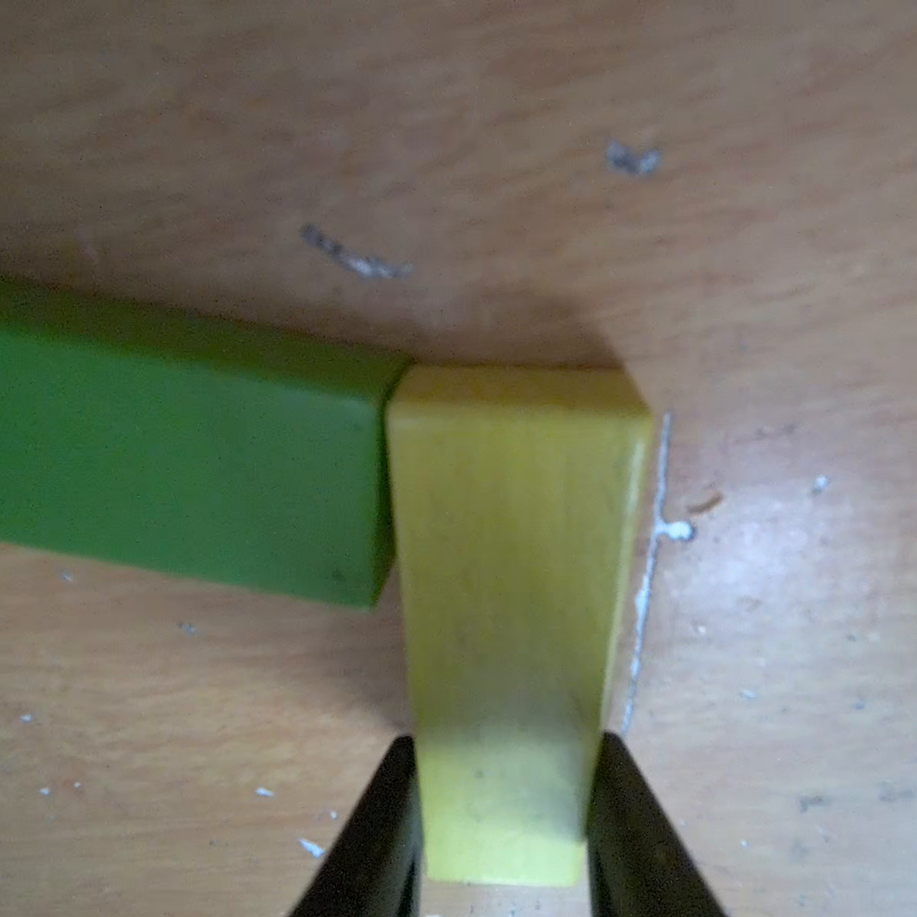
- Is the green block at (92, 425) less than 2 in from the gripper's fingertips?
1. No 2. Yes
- 1
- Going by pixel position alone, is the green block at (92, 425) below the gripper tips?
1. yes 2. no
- 2
